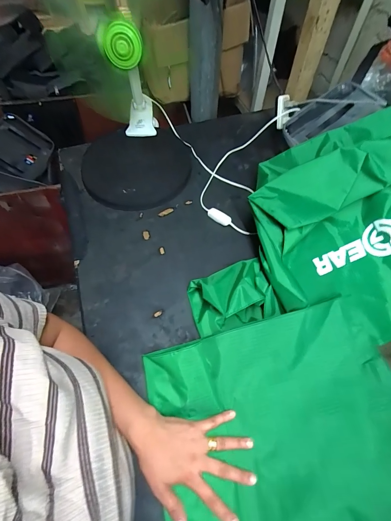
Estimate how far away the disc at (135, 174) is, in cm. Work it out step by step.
Edge pixels: (81, 170), (191, 170)
Physical span: about 29.0 cm
Apparent span = 191 - 81 = 110 px
Focal length: about 260 px
Distance from the camera = focal length * physical span / apparent span = 260 * 29.0 / 110 = 68.5 cm
